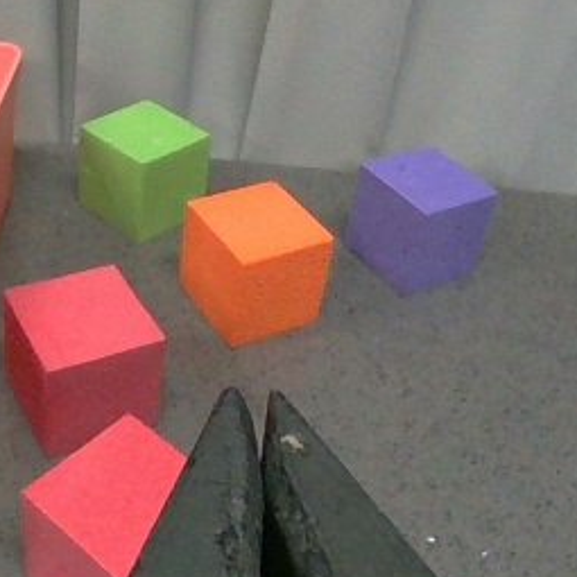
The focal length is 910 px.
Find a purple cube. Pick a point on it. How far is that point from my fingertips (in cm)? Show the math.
Where the fingertips would meet: pixel (236, 448), depth ~ 10.2 cm
Purple cube: pixel (422, 211), depth ~ 52.0 cm
Ahead = object depth - fingertip depth = 52.0 - 10.2 = 41.8 cm
Right of the fingertips ~ 14.4 cm
Down from the fingertips ~ -4.8 cm
Total distance = sqrt(ahead**2 + right**2 + down**2) = sqrt(41.8**2 + 14.4**2 + (-4.8)**2) = 44.5 cm
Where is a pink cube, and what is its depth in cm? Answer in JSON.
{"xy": [91, 514], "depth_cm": 33.4}
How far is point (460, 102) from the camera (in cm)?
63.8
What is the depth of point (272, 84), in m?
0.626
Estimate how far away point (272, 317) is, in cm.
50.4
